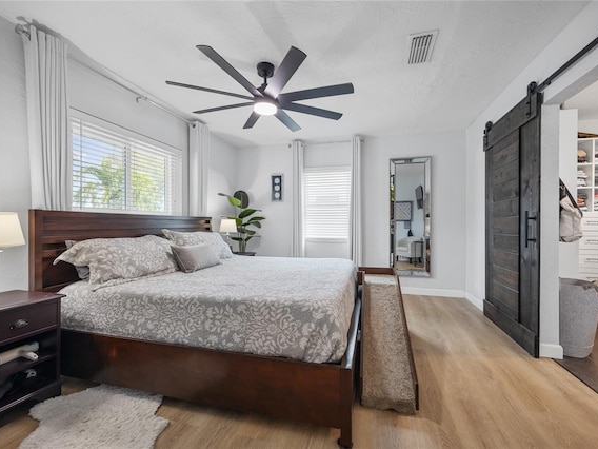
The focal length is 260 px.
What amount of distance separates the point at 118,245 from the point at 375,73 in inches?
114

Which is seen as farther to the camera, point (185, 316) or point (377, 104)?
point (377, 104)

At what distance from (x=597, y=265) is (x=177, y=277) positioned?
5.05 metres

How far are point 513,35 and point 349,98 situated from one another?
159 cm

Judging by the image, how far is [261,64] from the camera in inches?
96.1

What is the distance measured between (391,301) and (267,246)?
3045 millimetres

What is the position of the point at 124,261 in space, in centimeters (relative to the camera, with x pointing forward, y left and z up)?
(220, 141, -30)

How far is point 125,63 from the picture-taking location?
2.60 meters

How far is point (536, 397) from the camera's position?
1.76 metres

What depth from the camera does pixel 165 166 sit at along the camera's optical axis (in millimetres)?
3708

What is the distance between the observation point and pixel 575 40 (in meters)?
1.91

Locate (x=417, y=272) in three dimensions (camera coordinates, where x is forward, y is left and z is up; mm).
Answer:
(4432, -2039, -819)

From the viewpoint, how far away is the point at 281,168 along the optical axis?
5082 millimetres

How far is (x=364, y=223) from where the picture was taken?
4.67m

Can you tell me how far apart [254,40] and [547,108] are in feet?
8.67

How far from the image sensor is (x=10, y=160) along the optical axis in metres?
2.10

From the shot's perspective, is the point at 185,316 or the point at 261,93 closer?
the point at 185,316

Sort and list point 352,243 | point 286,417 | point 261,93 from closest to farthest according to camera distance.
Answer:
point 286,417 < point 261,93 < point 352,243

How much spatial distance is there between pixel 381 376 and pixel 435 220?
3.28 m

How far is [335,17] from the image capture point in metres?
1.93

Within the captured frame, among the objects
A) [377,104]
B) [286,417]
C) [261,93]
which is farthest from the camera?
[377,104]

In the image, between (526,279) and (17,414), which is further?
(526,279)

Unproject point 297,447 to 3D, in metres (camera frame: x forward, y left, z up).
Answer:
(1.41, 0.00, -1.19)
